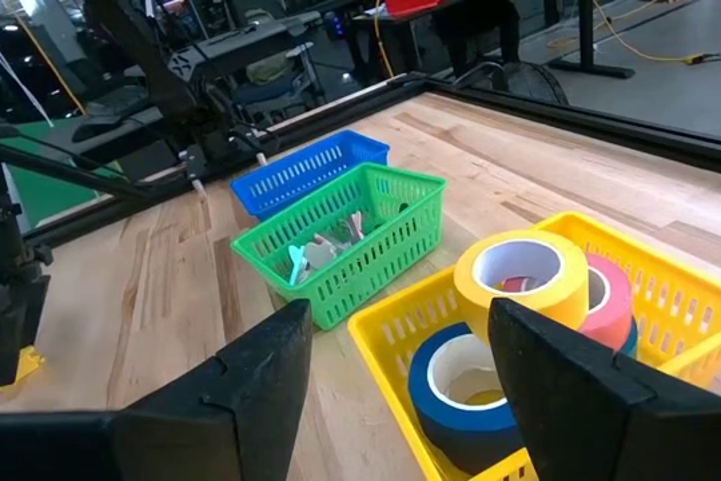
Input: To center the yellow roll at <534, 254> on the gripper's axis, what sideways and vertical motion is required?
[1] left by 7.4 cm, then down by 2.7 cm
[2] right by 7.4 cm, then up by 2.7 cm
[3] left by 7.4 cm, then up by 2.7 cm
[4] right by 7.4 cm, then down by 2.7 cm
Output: 4
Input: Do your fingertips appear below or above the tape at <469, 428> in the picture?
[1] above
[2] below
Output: 1
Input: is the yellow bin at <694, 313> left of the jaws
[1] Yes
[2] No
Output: 2
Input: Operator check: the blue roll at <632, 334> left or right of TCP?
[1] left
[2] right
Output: 2
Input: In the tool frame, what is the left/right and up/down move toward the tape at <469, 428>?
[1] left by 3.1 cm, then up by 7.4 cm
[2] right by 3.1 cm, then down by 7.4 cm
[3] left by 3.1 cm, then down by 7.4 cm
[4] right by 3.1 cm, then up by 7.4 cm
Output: 2
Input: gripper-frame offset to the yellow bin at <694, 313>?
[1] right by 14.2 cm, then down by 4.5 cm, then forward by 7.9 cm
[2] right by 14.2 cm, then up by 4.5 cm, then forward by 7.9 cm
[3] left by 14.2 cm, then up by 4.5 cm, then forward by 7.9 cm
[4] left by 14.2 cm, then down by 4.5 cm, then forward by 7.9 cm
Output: 1
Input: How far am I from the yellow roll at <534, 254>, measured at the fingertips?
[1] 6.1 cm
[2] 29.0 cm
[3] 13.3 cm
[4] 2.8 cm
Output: 3
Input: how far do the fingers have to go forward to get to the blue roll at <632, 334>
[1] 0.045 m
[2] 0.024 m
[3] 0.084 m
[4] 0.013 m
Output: 3
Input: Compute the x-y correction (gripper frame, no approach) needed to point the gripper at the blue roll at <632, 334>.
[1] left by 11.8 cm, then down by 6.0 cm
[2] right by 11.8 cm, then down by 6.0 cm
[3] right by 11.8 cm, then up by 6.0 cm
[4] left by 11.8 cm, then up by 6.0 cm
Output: 2
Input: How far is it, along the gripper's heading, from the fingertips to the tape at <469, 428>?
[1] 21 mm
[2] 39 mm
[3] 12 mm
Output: 2
